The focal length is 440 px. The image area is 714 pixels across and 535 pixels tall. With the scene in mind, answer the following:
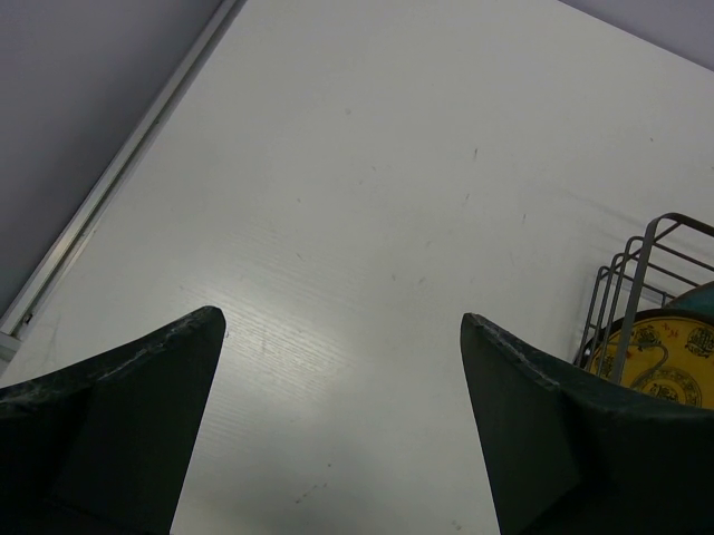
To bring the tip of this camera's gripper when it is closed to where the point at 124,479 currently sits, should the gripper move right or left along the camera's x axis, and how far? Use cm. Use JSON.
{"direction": "left", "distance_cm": 4.2}

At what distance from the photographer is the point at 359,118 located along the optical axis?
0.46m

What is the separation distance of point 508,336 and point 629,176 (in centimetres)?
47.3

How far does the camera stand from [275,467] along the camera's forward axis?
1.165 ft

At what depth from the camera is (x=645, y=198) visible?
48.3 cm

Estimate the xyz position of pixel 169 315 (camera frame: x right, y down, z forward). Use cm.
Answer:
(-16.2, 3.8, 37.5)

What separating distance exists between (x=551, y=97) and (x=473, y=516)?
448 millimetres

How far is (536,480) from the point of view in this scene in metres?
0.09

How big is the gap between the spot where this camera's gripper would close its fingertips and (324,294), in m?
0.25

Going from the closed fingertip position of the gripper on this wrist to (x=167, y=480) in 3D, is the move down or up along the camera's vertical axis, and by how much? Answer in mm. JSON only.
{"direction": "down", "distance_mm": 36}

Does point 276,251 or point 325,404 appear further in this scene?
point 276,251

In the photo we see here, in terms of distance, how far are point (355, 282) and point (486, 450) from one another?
11.55 inches

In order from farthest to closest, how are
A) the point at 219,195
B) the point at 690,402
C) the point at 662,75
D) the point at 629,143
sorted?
the point at 662,75, the point at 629,143, the point at 219,195, the point at 690,402

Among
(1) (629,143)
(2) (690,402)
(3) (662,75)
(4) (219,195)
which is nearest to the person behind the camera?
(2) (690,402)

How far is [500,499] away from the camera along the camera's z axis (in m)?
0.11

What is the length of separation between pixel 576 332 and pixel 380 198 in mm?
232

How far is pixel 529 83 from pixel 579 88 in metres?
0.06

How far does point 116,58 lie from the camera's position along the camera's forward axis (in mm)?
390

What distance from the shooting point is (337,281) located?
1.329 ft

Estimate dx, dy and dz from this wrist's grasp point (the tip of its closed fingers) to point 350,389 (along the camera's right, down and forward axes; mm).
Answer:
(1, 86, 231)

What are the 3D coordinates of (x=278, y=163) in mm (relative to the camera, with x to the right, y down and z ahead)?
(-77, -106, 428)

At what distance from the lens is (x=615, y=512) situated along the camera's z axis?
0.07 meters

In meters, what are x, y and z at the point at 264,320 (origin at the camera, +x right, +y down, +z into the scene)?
(-0.081, 0.043, 0.386)

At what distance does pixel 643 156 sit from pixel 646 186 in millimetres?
39

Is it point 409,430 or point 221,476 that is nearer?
point 221,476

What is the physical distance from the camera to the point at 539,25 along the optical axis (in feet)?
1.73
